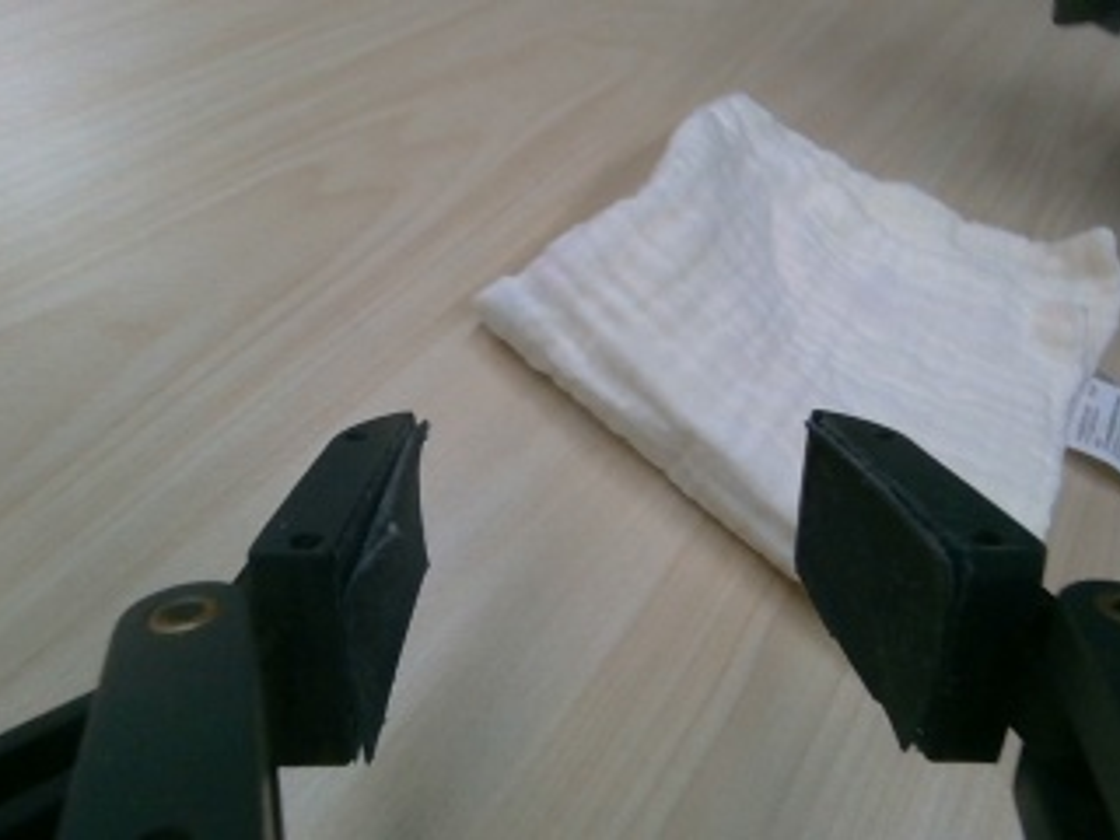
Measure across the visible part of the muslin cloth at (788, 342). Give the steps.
Physical size ≈ 14.2 cm
Edges: (543, 252), (1062, 443)
Apparent size = √((1062 - 543)² + (443 - 252)²) = 553 px
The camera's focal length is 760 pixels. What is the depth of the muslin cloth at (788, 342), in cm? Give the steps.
Depth = focal length · physical size / apparent size = 760 · 14.2 / 553 = 19.5 cm
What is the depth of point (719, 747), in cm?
16.0
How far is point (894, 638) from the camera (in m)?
0.079
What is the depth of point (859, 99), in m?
0.319
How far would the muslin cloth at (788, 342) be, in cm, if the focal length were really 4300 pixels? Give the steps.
Depth = focal length · physical size / apparent size = 4300 · 14.2 / 553 = 110.4 cm
